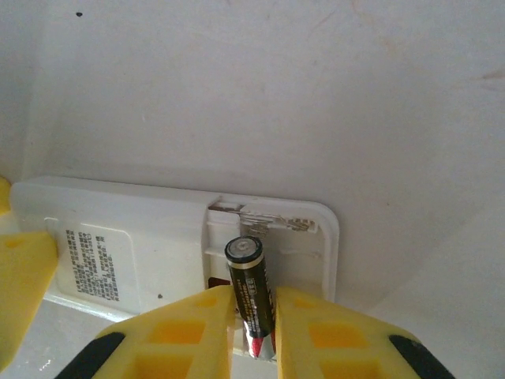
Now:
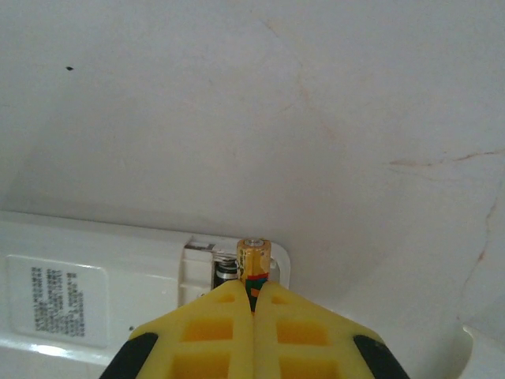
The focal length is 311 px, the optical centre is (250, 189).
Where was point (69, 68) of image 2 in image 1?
[78, 14]
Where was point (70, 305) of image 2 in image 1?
[103, 269]
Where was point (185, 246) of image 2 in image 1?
[209, 208]
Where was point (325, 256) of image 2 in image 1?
[386, 217]
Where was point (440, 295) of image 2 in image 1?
out of view
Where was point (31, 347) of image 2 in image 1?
[76, 306]
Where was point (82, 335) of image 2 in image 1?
[117, 299]
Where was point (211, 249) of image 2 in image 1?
[238, 211]
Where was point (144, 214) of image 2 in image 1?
[170, 172]
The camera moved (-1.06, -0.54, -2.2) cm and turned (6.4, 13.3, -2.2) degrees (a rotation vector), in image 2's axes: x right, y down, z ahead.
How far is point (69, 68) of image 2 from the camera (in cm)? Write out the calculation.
In image 1: (78, 14)
Lens distortion: small
Without the rotation = (78, 14) rotated by (-6.4, -13.3, 2.2) degrees = (-9, 24)
Parallax in x = -9 - 69 = -78 px
Pixels from centre = -9 - 250 = -259 px
Depth = (focal length * move right - pixels from centre * move ahead) / parallax = (311 * (-1.06) - (-259) * (-2.2)) / (-78) = (-329.66 - 569.8) / (-78) = -899.46 / (-78) = 11.5 cm
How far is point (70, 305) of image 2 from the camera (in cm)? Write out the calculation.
In image 1: (103, 269)
Lens distortion: small
Without the rotation = (103, 269) rotated by (-6.4, -13.3, 2.2) degrees = (-11, 315)
Parallax in x = -11 - 70 = -81 px
Pixels from centre = -11 - 250 = -261 px
Depth = (focal length * move right - pixels from centre * move ahead) / parallax = (311 * (-1.06) - (-261) * (-2.2)) / (-81) = (-329.66 - 574.2) / (-81) = -903.86 / (-81) = 11.2 cm
